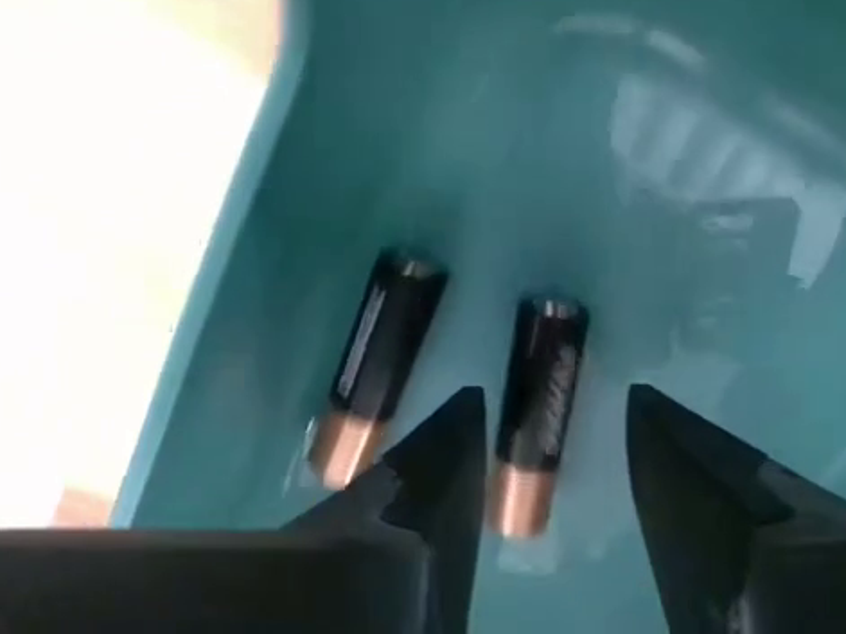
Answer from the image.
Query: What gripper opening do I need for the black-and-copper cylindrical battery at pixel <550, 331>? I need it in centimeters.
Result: 1.2 cm, roughly.
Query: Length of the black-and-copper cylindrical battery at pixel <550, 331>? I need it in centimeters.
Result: Best guess, 4.8 cm.
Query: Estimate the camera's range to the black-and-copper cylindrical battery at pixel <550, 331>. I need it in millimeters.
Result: 109 mm or so.
